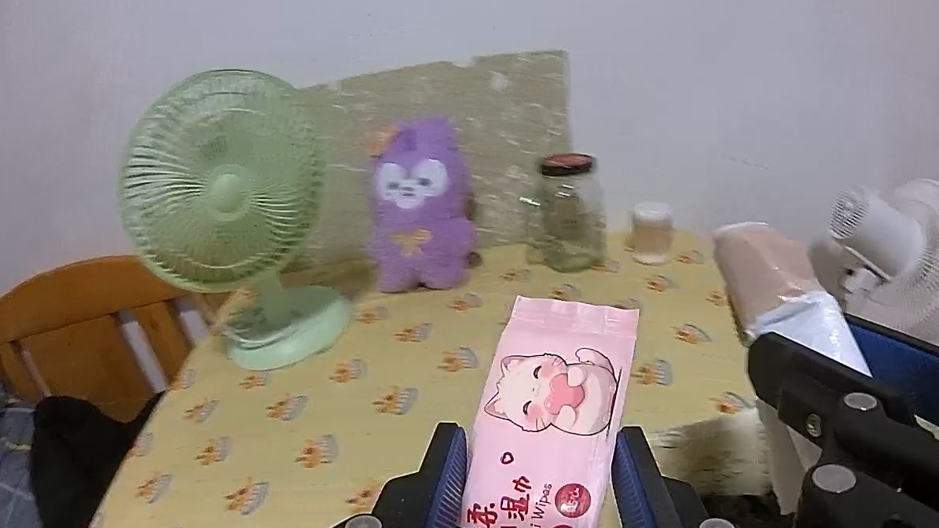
spatial distance the pink wipes pack seen at (553, 399) to the green fan seen at (221, 179) - 37.8 centimeters
width of the purple plush toy - 11.8 centimeters
